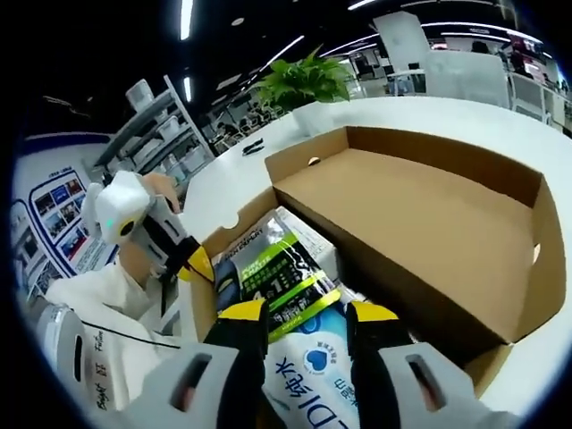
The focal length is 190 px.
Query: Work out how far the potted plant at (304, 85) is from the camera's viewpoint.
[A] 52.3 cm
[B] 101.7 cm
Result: A
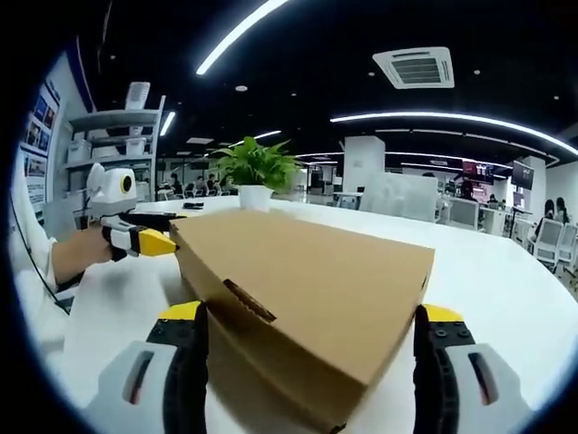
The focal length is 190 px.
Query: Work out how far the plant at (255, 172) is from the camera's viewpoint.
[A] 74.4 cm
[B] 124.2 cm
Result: A
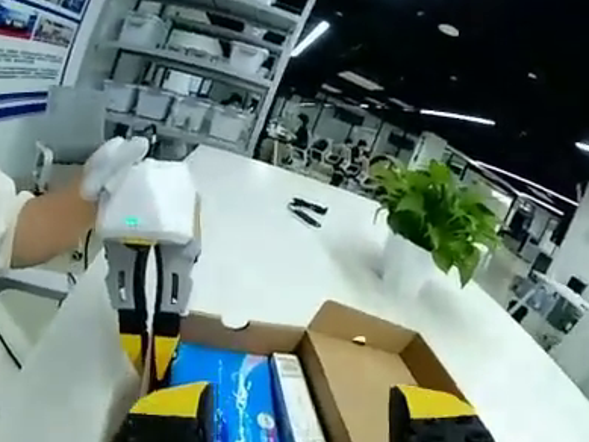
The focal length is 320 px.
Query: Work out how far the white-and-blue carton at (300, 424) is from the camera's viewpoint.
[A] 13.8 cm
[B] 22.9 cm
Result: B
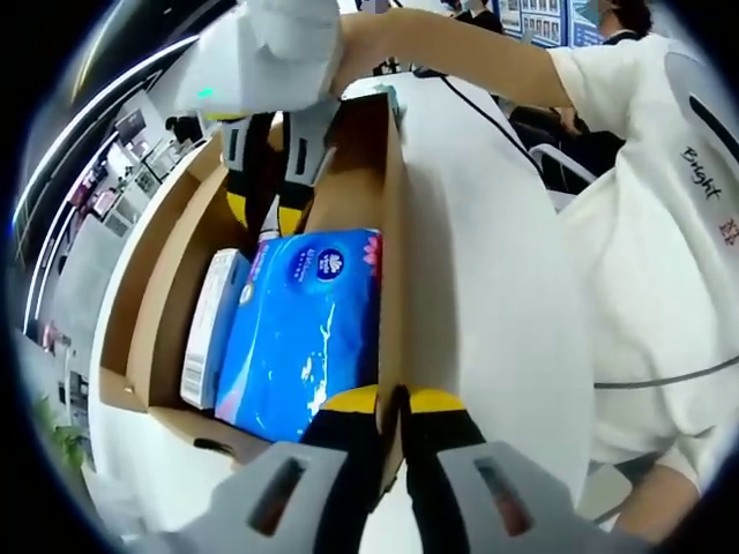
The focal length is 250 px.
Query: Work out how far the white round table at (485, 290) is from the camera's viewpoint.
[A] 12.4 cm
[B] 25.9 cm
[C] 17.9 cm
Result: C
